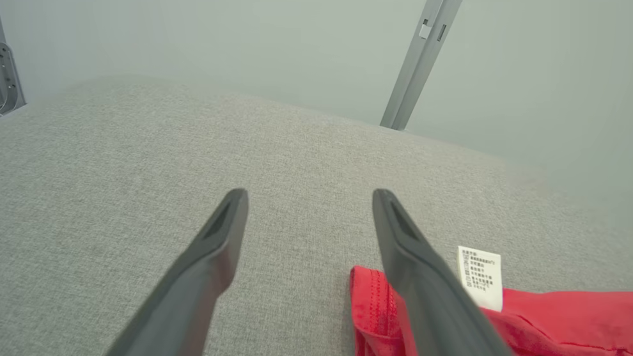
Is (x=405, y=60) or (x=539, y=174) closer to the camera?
(x=539, y=174)

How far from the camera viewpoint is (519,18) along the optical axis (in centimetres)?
66.8

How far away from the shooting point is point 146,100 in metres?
0.378

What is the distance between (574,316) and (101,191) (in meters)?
0.362

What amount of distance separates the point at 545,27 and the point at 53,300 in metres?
0.915

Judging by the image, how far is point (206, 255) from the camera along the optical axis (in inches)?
2.96

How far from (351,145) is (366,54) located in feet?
1.362

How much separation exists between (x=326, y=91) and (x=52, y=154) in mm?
608

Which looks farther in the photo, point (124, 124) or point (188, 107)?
point (188, 107)

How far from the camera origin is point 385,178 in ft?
1.120

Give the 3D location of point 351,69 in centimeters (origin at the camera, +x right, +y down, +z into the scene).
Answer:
(8.3, -26.0, 74.0)

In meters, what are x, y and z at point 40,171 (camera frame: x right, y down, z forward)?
(-0.230, -0.006, 0.242)

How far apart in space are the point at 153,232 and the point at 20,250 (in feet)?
0.269

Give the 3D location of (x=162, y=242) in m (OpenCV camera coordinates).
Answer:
(-0.109, 0.046, 0.214)

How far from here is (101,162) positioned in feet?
0.868

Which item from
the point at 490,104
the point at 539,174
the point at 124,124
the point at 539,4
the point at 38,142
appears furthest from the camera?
the point at 490,104

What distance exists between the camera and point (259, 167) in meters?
0.306

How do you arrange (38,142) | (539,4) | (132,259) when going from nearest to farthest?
(132,259) < (38,142) < (539,4)

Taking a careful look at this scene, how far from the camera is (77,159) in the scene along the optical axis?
0.261 metres

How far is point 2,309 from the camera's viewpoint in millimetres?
158

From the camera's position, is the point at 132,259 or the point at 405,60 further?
the point at 405,60

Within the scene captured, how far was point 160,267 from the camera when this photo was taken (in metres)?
0.199

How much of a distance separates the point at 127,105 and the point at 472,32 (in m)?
0.698
